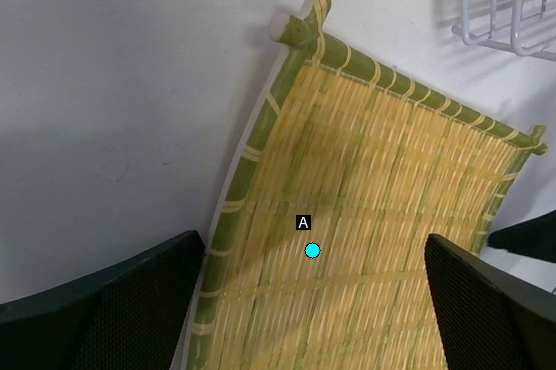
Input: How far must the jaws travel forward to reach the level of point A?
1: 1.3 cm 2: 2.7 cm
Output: 1
